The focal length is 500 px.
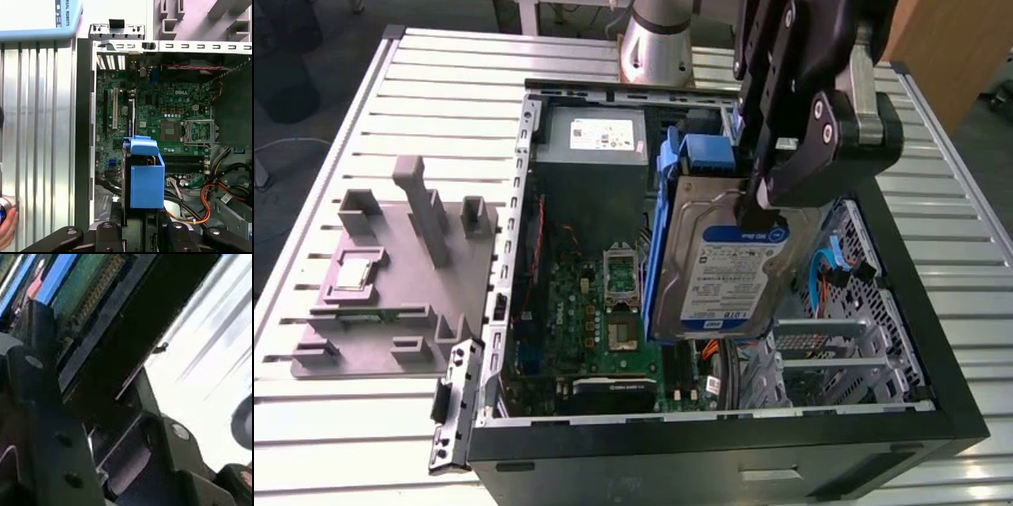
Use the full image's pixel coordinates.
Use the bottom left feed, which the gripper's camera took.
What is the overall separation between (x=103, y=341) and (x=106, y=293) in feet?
0.040

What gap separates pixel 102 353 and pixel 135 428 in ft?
0.069

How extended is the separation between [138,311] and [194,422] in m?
0.442

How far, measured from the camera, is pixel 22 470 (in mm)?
83

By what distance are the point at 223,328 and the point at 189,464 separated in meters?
0.407

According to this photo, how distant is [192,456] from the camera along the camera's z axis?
0.119m

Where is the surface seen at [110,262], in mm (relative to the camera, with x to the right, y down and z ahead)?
(-4, -30, 128)

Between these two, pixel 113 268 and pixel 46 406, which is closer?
pixel 46 406

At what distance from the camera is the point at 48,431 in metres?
0.090

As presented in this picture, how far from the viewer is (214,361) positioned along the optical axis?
0.525 m

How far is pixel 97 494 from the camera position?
8.3cm

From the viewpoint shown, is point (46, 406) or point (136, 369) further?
point (136, 369)

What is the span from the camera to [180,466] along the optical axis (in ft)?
0.364

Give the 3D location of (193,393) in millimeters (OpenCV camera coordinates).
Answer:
(68, 14, 540)

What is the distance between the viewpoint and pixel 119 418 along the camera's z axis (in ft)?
0.445

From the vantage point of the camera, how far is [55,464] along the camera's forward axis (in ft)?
0.270

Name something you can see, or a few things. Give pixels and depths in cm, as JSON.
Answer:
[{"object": "disk", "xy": [105, 262], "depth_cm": 12.9}]
